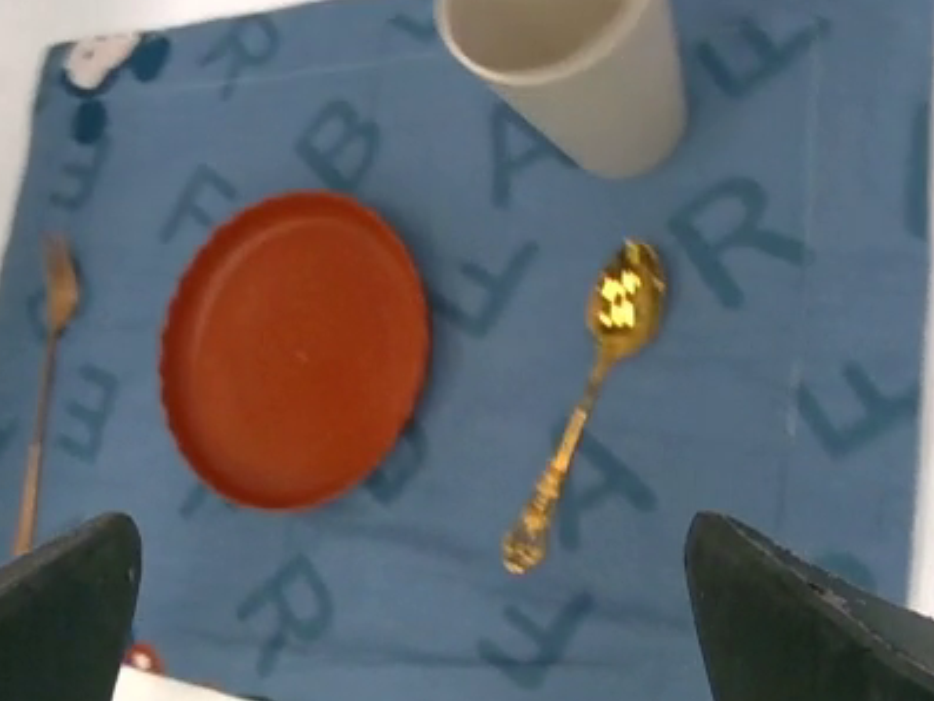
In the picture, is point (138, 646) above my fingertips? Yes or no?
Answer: No.
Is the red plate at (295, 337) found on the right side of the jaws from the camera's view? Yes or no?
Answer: no
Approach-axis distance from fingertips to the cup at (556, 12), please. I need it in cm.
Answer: Looks like 31.5 cm.
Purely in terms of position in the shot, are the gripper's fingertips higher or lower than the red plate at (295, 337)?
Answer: The gripper's fingertips are lower in the shot.
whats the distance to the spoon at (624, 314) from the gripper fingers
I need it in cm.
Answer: approx 29.6 cm
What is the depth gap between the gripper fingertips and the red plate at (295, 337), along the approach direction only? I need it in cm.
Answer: About 28.0 cm along the axis.
